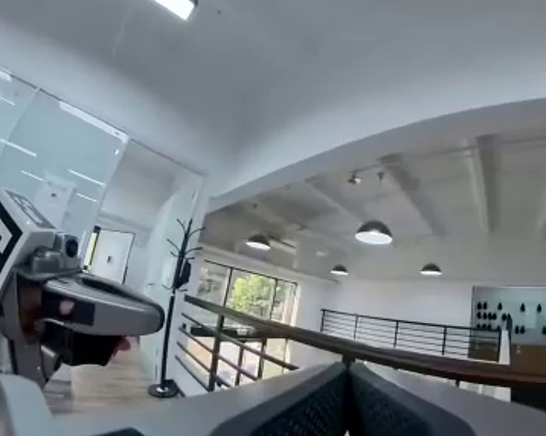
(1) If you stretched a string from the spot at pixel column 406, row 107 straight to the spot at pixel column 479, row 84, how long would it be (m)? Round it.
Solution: Estimated: 0.43m.
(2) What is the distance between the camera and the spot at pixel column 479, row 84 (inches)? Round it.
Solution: The camera is 33in from the spot at pixel column 479, row 84.
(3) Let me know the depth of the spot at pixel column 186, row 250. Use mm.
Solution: Looks like 2455mm.
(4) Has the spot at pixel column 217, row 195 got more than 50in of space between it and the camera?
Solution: yep
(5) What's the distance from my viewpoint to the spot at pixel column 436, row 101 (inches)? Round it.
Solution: About 39in.
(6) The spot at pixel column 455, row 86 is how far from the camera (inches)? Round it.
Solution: That's 37in.
